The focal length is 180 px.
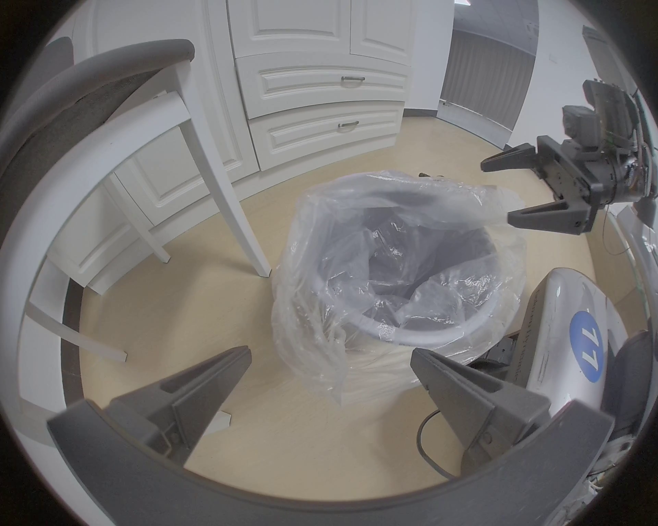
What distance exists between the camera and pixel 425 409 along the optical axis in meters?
0.25

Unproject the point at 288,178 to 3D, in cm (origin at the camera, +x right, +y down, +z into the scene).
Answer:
(-15.9, -33.8, 65.8)

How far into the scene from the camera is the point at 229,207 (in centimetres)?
24.1

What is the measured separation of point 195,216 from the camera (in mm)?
510

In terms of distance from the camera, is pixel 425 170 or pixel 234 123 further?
pixel 425 170

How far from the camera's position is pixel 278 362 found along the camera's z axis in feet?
1.01

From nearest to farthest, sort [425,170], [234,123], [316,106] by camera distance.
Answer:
[234,123] → [316,106] → [425,170]

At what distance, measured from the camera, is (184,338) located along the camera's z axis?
324 mm

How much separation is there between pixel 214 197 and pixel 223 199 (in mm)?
17

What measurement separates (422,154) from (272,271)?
1010 millimetres

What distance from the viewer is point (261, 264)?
0.37 m

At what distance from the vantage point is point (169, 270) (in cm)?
42.9

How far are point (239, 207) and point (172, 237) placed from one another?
1.508ft

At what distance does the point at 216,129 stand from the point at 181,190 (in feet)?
0.69

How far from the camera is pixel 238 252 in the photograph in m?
0.46

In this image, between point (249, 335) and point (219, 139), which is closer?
point (249, 335)

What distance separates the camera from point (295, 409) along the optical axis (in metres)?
0.26

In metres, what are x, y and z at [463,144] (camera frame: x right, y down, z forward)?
(1.124, -0.995, 1.076)

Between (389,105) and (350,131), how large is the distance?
0.888 ft

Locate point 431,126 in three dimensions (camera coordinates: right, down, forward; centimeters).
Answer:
(98.4, -131.6, 128.6)

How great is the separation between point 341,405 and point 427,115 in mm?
2688

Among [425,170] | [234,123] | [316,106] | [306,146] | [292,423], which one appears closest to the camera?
[292,423]
